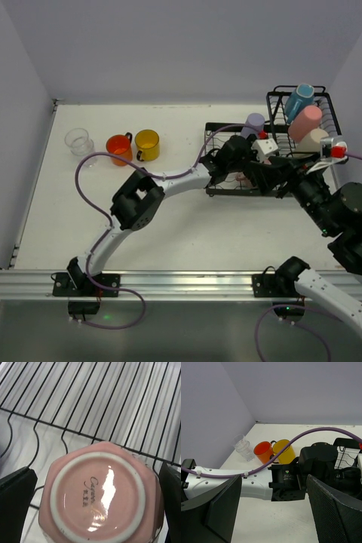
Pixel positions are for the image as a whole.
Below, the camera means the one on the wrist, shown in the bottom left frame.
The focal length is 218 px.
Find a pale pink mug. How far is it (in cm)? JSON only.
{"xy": [99, 501], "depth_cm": 10.1}
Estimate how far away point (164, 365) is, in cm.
28.5
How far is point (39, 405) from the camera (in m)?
0.273
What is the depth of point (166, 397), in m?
0.269
